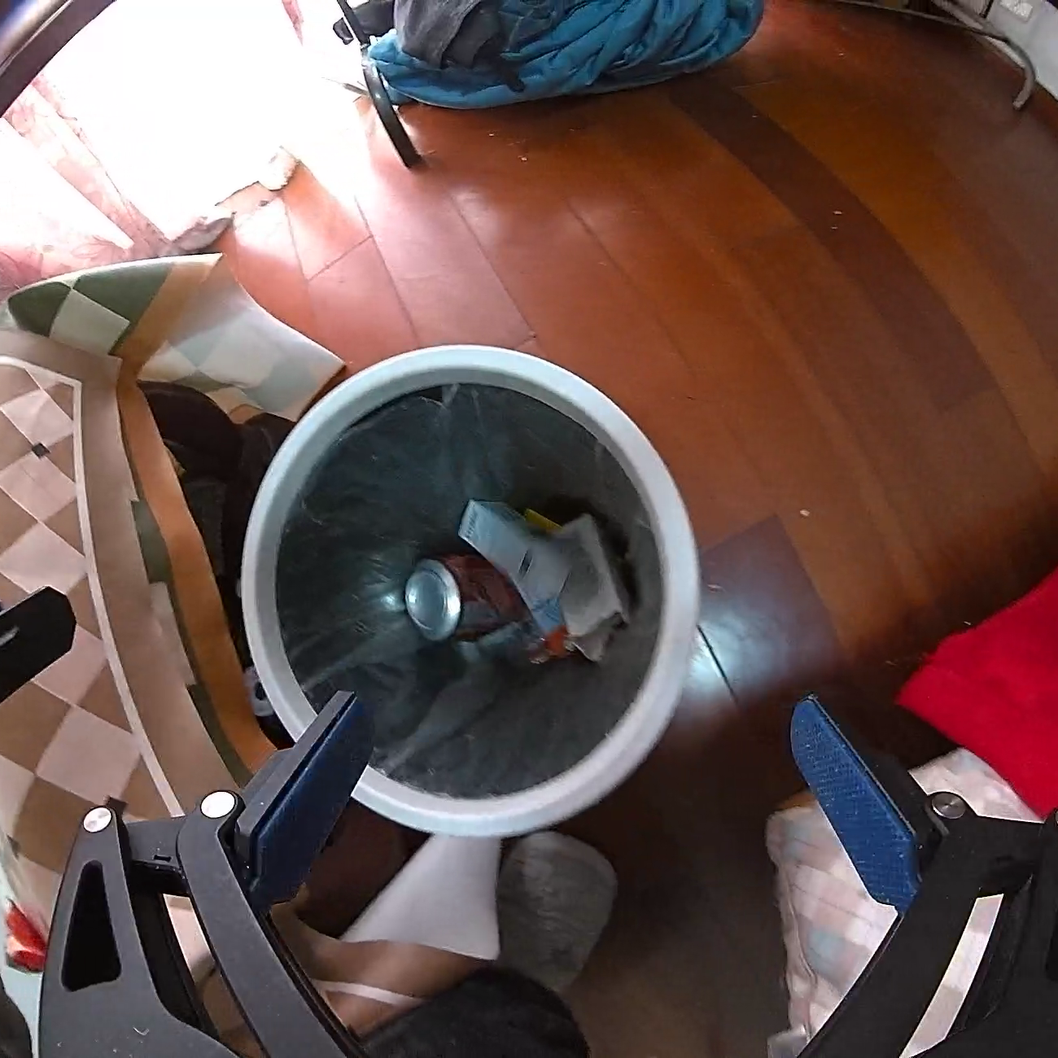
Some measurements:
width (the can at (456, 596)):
6.8 cm.
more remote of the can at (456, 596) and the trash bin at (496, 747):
The can.
